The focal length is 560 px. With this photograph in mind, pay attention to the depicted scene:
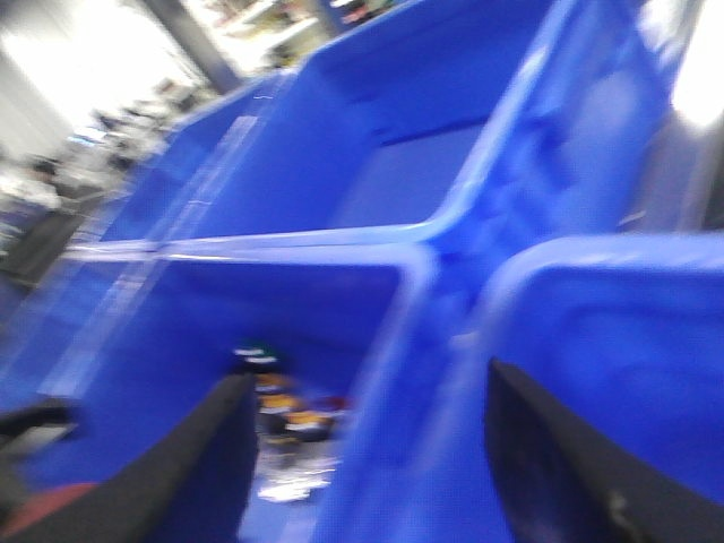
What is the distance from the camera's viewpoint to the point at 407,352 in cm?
27.5

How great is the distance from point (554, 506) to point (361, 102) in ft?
2.289

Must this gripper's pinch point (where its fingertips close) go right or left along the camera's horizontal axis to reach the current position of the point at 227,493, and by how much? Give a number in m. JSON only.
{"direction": "left", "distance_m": 0.024}

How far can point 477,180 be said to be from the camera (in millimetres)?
308

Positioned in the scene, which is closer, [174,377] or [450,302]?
[450,302]

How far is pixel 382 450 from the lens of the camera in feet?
0.866

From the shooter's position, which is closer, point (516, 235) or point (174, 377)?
point (516, 235)

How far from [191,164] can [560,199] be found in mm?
833

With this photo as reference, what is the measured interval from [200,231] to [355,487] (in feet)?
1.509

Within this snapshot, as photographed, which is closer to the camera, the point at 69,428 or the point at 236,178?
the point at 69,428

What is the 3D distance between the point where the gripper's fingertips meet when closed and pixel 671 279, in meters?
0.137

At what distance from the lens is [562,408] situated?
92 mm

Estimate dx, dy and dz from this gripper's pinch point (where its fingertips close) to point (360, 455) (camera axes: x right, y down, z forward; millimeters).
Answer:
(-2, 58, 140)

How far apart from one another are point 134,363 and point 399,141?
432 millimetres

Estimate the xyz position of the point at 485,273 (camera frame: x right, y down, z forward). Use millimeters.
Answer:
(72, 8, 314)

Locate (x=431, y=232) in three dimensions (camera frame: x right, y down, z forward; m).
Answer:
(0.040, -0.014, 0.302)

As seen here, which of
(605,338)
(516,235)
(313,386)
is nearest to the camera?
(605,338)

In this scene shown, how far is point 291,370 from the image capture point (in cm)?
57.1

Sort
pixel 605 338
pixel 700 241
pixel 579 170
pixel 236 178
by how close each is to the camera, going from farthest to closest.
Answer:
pixel 236 178 > pixel 579 170 > pixel 605 338 > pixel 700 241

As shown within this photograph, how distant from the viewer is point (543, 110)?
33.8cm

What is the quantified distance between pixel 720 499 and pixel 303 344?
14.28 inches

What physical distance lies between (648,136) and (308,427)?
35.9 centimetres

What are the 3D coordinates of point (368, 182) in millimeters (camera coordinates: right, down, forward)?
(13, -102, 751)

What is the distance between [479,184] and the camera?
1.006ft

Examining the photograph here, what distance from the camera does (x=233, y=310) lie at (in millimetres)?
565

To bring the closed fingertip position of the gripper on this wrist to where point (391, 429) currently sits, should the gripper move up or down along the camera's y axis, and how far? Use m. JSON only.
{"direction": "down", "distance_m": 0.050}

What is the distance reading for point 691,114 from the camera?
444mm
